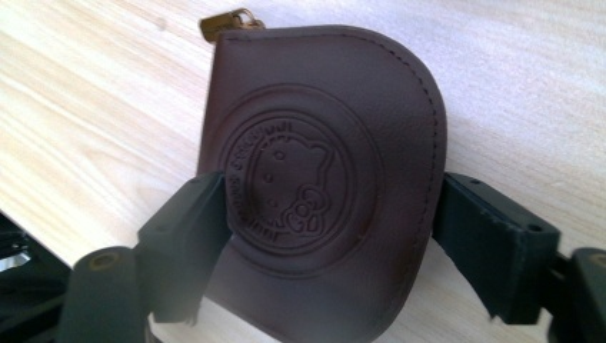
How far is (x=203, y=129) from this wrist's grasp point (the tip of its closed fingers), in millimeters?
50

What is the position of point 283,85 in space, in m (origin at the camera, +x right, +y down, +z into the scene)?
(-0.006, -0.028, 0.100)

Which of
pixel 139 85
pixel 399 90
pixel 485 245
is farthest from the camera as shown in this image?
pixel 139 85

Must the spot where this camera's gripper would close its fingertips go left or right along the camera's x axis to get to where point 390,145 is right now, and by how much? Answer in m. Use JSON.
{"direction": "right", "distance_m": 0.017}

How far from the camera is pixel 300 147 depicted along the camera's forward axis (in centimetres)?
10.0

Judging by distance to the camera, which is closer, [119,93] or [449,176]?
[449,176]

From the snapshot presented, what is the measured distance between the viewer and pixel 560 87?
9.8cm

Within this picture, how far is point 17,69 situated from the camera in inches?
7.05

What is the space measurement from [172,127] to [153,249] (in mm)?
96

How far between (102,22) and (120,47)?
0.017m

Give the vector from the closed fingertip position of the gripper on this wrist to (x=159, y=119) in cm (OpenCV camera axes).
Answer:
(-7.8, -3.2, 3.8)

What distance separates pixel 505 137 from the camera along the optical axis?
0.104 meters

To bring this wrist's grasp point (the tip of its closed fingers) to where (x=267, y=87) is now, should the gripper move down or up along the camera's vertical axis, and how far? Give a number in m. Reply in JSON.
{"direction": "up", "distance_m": 0.034}

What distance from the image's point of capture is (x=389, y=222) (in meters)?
0.094

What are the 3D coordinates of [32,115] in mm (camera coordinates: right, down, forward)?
(-158, -33, 180)

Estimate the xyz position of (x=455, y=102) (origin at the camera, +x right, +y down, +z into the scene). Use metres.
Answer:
(0.053, -0.024, 0.108)

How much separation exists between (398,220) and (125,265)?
0.072m

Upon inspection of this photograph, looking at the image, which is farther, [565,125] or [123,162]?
[123,162]

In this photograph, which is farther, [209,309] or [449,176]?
[209,309]

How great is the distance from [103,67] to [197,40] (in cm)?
5.9

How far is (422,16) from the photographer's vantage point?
0.108 meters

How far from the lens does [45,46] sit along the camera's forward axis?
0.555 feet

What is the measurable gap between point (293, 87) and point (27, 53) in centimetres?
17.5

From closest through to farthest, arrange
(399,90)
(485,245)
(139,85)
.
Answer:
(485,245), (399,90), (139,85)

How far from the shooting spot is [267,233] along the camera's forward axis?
10.7 centimetres

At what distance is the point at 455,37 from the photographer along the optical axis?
10.5 cm

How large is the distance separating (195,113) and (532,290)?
135 mm
